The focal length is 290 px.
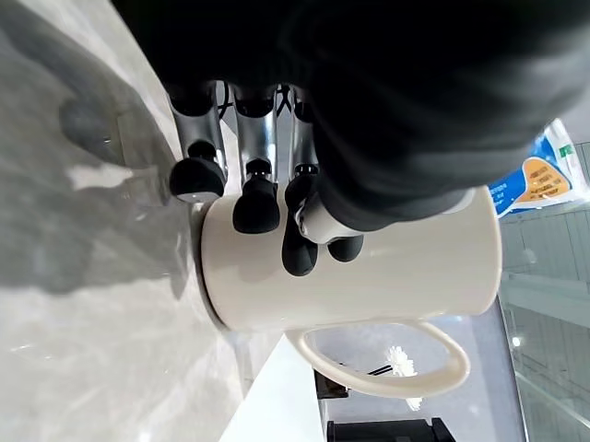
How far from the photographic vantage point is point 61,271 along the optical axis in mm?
75

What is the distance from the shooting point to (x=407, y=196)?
0.197ft

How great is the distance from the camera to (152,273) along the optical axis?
11.1cm

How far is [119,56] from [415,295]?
0.15 metres

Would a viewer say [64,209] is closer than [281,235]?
Yes

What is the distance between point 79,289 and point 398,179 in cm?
8.7

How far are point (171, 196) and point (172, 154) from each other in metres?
0.02

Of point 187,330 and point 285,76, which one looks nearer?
point 285,76

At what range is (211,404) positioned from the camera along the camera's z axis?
141 mm

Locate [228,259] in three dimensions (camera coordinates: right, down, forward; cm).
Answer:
(-3.6, 1.1, 14.3)

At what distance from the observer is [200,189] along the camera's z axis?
12.4cm

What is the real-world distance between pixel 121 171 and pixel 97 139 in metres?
0.01

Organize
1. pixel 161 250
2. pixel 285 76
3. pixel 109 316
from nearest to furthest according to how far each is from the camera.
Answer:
pixel 285 76
pixel 109 316
pixel 161 250

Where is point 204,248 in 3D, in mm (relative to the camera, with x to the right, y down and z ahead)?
(-49, 6, 147)

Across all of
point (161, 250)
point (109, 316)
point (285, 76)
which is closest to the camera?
point (285, 76)

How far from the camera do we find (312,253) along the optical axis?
0.454 feet

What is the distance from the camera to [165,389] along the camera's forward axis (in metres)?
0.11

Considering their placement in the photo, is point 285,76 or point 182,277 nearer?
point 285,76

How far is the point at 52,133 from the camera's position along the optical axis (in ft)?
0.26

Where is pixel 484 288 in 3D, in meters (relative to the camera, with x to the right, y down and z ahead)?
(0.077, 0.022, 0.122)

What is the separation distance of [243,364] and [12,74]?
0.17 m

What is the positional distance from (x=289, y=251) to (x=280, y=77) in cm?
8.5

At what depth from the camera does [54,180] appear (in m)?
0.08
